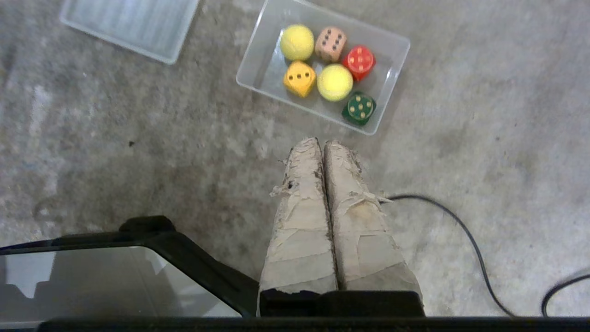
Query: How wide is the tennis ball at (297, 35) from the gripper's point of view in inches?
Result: 2.4 in.
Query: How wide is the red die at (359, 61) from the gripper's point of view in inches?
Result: 1.9 in.
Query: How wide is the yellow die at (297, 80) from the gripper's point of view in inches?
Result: 2.2 in.
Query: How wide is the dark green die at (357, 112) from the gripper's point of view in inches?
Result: 1.9 in.
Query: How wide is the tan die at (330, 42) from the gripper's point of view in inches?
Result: 2.0 in.
